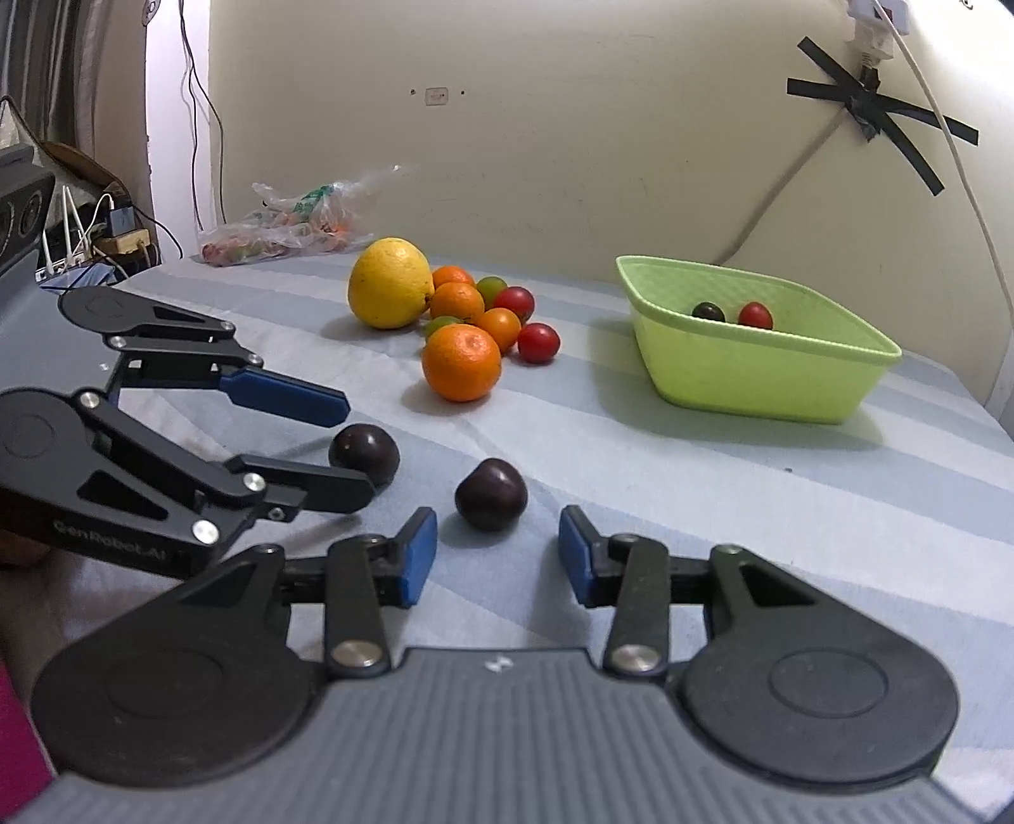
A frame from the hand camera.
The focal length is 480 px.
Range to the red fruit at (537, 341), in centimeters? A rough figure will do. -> 27cm
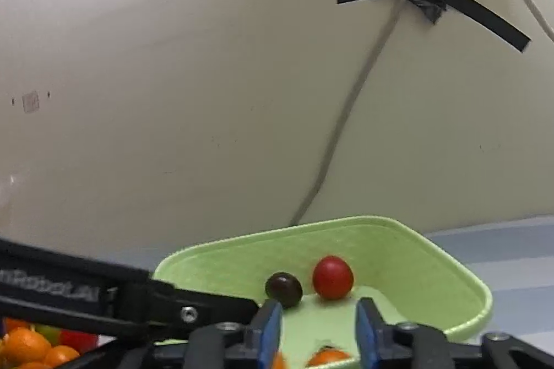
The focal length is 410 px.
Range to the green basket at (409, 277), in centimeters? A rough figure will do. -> 25cm
